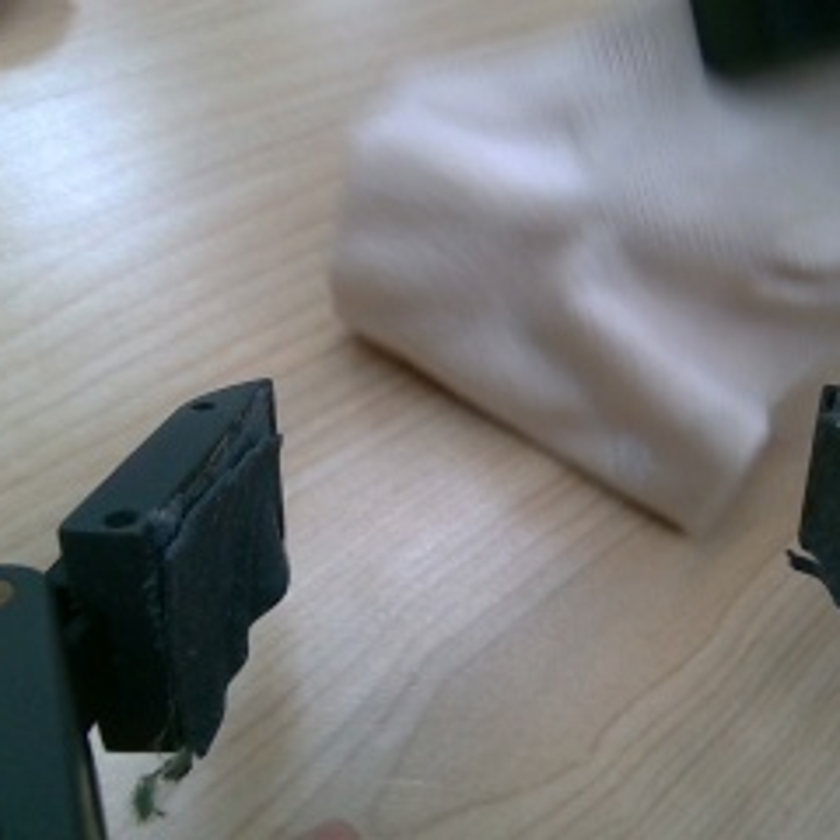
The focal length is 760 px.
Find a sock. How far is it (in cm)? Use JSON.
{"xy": [638, 264], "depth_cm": 12.1}
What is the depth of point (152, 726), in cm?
7.1
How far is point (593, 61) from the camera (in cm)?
11.5
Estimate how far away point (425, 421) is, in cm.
14.6
